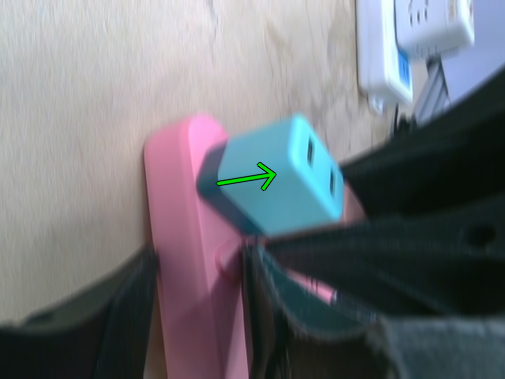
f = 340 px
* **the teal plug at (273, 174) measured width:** 5 cm
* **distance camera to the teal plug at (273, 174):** 11 cm
